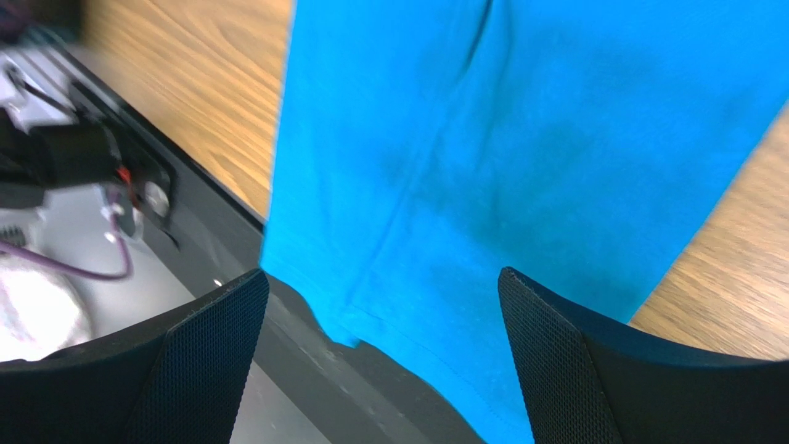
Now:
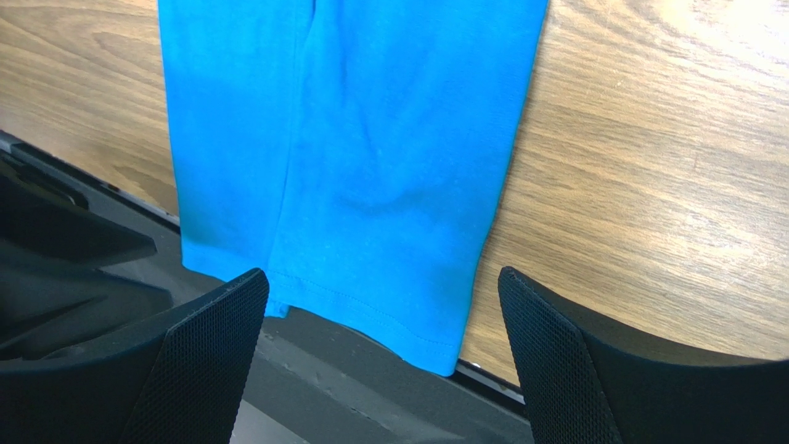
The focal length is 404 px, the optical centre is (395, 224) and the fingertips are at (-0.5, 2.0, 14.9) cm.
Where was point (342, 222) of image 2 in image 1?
[442, 281]
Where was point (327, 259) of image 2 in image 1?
[414, 310]
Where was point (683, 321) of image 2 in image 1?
out of view
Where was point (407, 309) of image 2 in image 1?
[491, 385]
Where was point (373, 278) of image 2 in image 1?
[461, 343]
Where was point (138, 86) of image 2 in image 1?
[251, 83]
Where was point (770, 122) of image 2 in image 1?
out of view
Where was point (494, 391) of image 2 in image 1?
out of view
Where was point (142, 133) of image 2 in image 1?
[246, 129]
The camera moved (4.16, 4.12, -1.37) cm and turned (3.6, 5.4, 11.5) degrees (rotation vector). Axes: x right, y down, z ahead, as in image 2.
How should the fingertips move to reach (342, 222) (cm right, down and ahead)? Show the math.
Same point in image 1: (442, 281)
Lens distortion: small
Without the rotation = (442, 281) rotated by (-3.6, -5.4, -11.5) degrees = (417, 300)
Disparity in y = 300 - 222 = 78 px
Pixels from centre = 300 - 224 = 76 px
Depth = (focal length · move down - pixels from centre · move ahead) / disparity = (404 · 4.12 - 76 · (-1.37)) / 78 = (1664.48 - (-104.12)) / 78 = 1768.6 / 78 = 22.7 cm
Right of the camera = (x - centre x) · depth / focal length = (342 - 395) · 22.7 / 404 = -3.0 cm
Down from the camera = (y - centre y) · depth / focal length = (222 - 224) · 22.7 / 404 = -0.1 cm
Offset = (right, down, depth) - fingertips = (-3.0, -0.1, 22.7) - (-0.5, 2.0, 14.9) = (-2.5, -2.1, 7.8) cm
If I closed now, would that point be between the fingertips? no
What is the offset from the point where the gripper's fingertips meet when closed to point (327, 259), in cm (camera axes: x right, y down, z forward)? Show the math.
Same point in image 1: (414, 310)
Lens distortion: small
Without the rotation = (414, 310) rotated by (-3.6, -5.4, -11.5) degrees = (396, 335)
Disparity in y = 335 - 259 = 76 px
Pixels from centre = 335 - 224 = 111 px
Depth = (focal length · move down - pixels from centre · move ahead) / disparity = (404 · 4.12 - 111 · (-1.37)) / 76 = (1664.48 - (-152.07)) / 76 = 1816.55 / 76 = 23.9 cm
Right of the camera = (x - centre x) · depth / focal length = (327 - 395) · 23.9 / 404 = -4.0 cm
Down from the camera = (y - centre y) · depth / focal length = (259 - 224) · 23.9 / 404 = 2.1 cm
Offset = (right, down, depth) - fingertips = (-4.0, 2.1, 23.9) - (-0.5, 2.0, 14.9) = (-3.5, 0.1, 9.0) cm
If I closed now, would that point be between the fingertips? no
